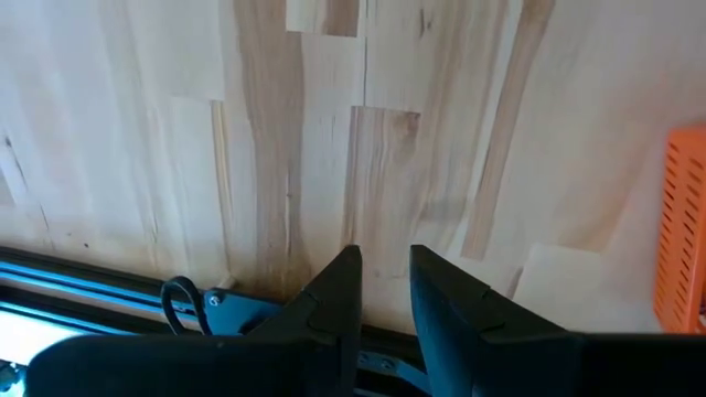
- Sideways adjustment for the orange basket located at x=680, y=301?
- right 16.8 centimeters
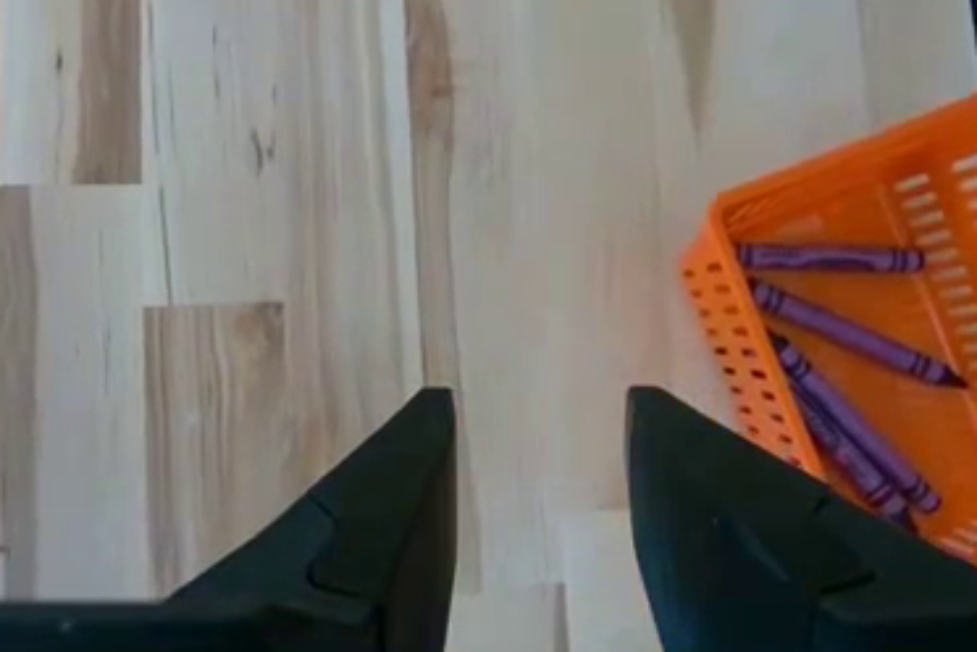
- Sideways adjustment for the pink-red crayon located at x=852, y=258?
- right 12.6 centimeters
